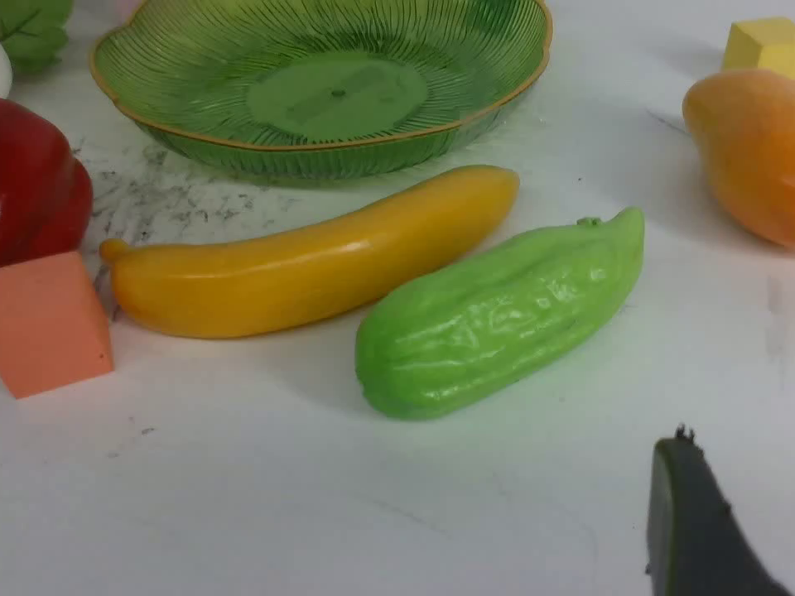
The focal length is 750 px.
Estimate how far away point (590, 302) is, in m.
0.27
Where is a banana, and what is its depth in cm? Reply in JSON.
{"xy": [313, 257], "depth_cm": 28.6}
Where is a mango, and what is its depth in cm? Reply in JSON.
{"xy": [783, 157], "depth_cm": 30.6}
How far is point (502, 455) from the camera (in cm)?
25.4
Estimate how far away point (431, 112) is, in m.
0.42
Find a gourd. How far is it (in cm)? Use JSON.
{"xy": [503, 314], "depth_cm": 25.0}
